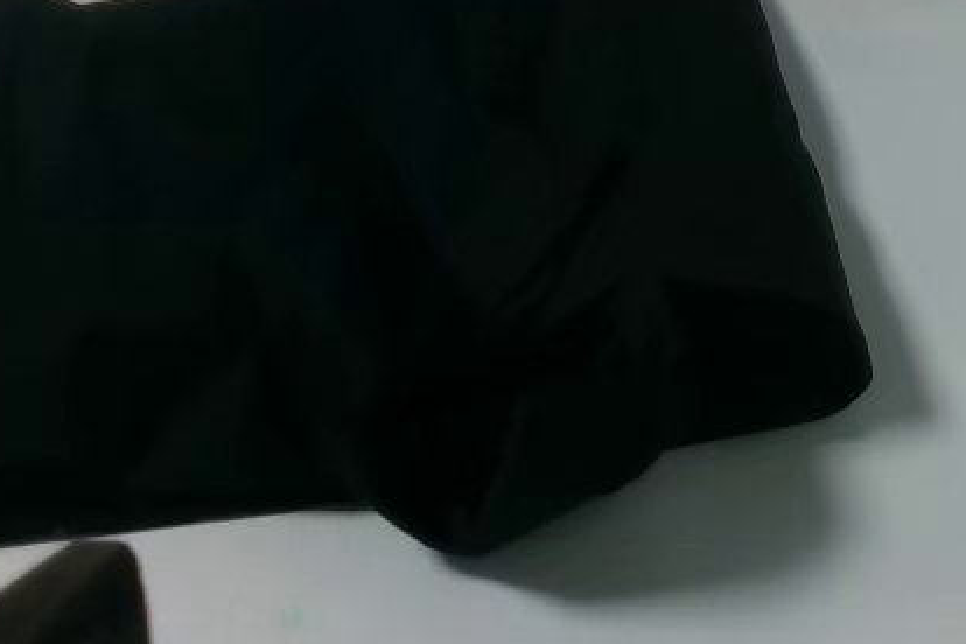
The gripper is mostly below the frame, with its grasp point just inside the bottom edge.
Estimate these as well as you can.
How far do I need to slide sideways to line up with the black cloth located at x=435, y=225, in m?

About 0.061 m to the left.

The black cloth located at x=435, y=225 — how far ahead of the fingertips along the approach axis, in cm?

I'd say 33.7 cm.

